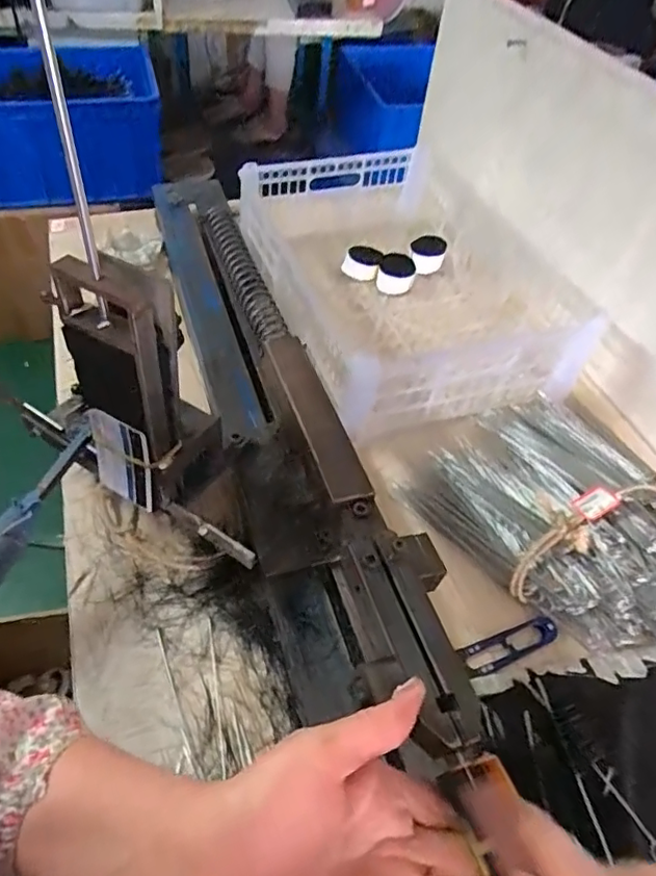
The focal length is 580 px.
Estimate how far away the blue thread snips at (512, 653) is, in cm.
46.8
